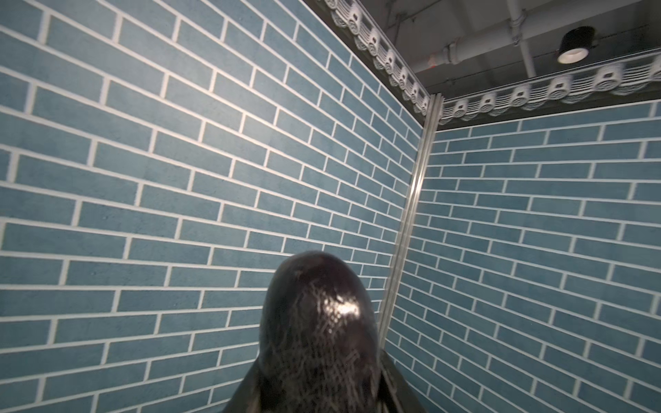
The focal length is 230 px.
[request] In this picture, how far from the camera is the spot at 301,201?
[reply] 555 mm
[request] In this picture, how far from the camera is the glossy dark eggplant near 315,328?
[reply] 67 mm
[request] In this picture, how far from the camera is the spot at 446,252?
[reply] 753 mm
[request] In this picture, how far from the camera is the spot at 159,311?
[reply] 401 mm
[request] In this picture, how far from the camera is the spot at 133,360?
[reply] 387 mm
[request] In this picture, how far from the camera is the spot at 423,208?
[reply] 832 mm
